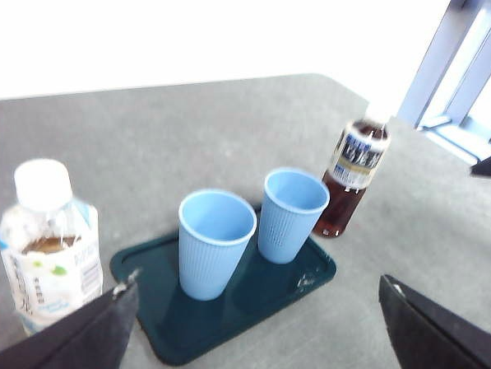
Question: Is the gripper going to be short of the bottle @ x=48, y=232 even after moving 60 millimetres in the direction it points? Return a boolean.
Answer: true

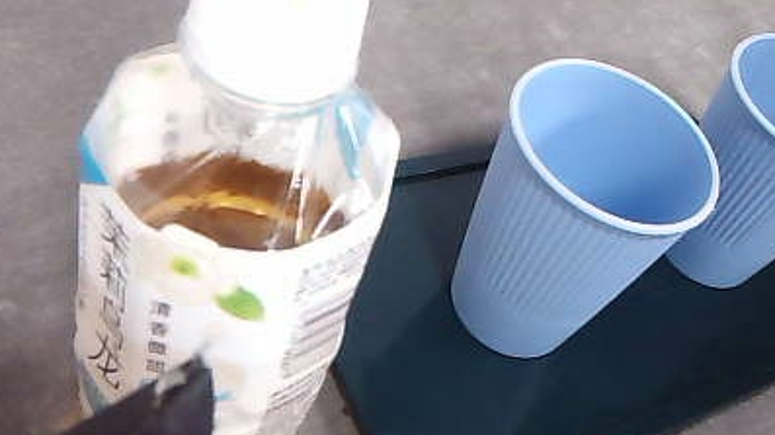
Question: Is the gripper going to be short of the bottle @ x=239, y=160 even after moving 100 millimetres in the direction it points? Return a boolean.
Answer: false

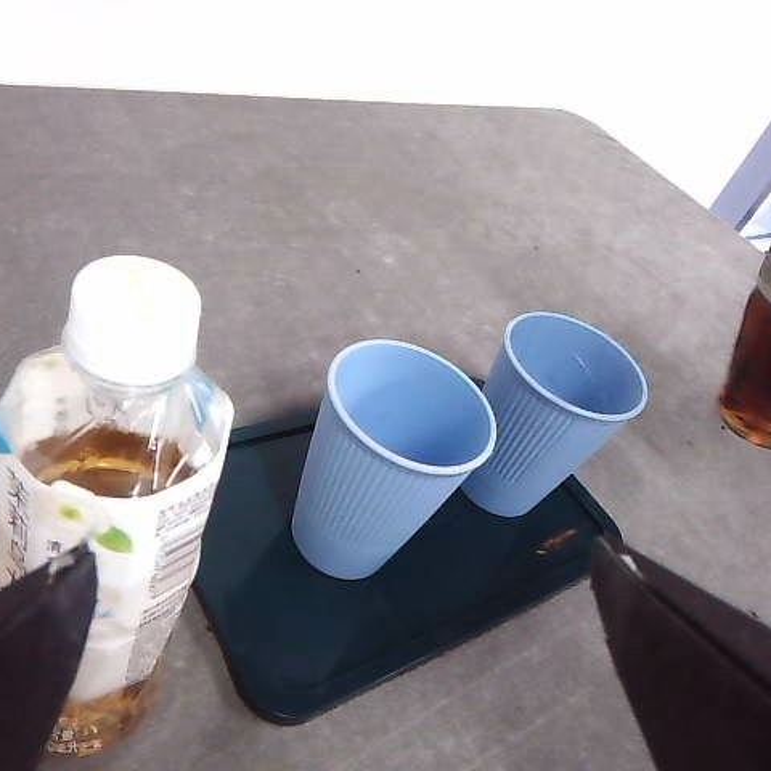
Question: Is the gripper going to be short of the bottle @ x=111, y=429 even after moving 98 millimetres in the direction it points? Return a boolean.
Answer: false

